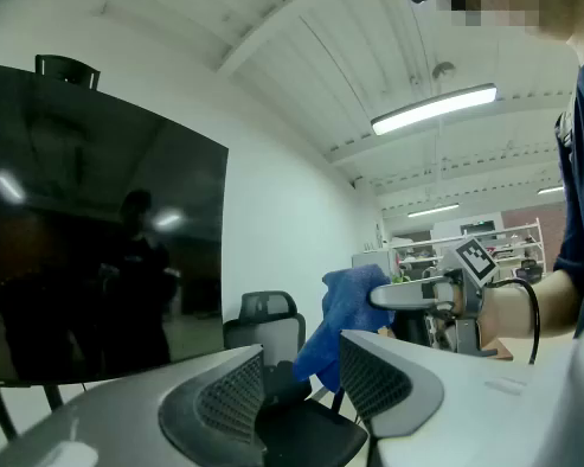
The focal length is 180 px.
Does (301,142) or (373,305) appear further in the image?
(301,142)

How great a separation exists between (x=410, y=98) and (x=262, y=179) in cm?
175.4

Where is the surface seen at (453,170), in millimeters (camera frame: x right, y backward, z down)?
(2910, -2510, -1234)

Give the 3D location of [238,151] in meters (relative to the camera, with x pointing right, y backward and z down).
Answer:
(-0.376, -1.197, -0.586)

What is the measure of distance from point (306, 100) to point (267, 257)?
5.243ft

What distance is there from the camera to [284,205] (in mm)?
1449

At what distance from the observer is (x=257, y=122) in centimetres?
140.2

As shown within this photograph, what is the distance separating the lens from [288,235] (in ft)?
4.61

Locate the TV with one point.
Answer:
(49, 224)

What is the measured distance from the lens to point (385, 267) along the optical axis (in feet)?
6.52

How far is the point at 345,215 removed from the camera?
2.43 m

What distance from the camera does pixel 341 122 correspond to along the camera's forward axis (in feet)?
6.19

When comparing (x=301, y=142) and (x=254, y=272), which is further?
(x=301, y=142)

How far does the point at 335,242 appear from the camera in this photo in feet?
6.61

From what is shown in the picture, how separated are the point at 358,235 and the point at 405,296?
2693 millimetres

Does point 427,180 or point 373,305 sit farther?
point 427,180

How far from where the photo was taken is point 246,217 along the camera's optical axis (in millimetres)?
1139

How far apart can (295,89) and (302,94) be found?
8.9 cm
